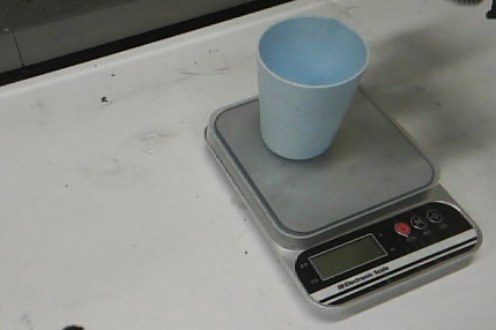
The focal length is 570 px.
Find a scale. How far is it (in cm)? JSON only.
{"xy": [363, 225], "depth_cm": 42.3}
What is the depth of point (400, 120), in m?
0.520
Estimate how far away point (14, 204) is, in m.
0.467
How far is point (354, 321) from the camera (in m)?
0.404
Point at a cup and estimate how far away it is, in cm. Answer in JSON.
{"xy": [311, 58], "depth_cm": 42.2}
